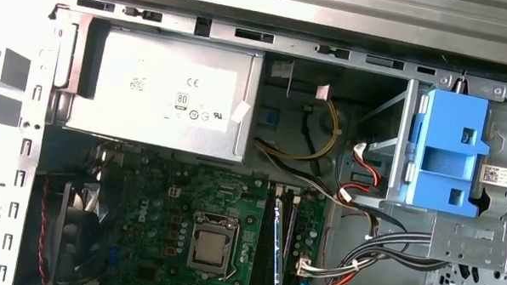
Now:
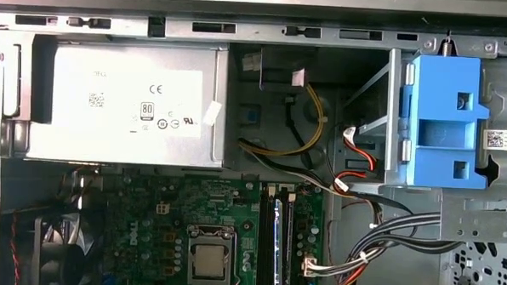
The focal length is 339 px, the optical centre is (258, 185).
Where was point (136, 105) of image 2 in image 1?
[173, 94]
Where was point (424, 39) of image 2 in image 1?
[441, 75]
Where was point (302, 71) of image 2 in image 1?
[327, 86]
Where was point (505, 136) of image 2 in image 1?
[501, 173]
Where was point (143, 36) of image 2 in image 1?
[189, 33]
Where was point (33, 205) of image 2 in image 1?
[61, 170]
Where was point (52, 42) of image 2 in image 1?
[106, 26]
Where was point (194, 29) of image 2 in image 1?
[236, 34]
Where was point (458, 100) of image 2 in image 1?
[463, 134]
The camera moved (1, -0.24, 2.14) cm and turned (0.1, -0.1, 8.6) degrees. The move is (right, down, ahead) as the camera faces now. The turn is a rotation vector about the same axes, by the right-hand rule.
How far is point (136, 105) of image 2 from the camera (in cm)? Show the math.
Match in image 1: (173, 94)
Lens distortion: small
Without the rotation = (173, 94) rotated by (-0.1, 0.1, -8.6) degrees = (161, 108)
Shift in x = 161 - 136 = 25 px
Pixels from centre = 161 - 258 = -97 px
Depth = (focal length * move right - pixels from centre * move ahead) / shift = (339 * 1 - (-97) * 2.14) / 25 = (339 - (-207.58)) / 25 = 546.58 / 25 = 21.9 cm
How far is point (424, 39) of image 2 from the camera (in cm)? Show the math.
Match in image 1: (441, 75)
Lens distortion: small
Without the rotation = (441, 75) rotated by (-0.1, 0.1, -8.6) degrees = (423, 49)
Shift in y = 49 - 39 = 10 px
Pixels from centre = 49 - 185 = -136 px
Depth = (focal length * move down - pixels from centre * move ahead) / shift = (339 * (-0.24) - (-136) * 2.14) / 10 = (-81.36 - (-291.04)) / 10 = 209.68 / 10 = 21.0 cm
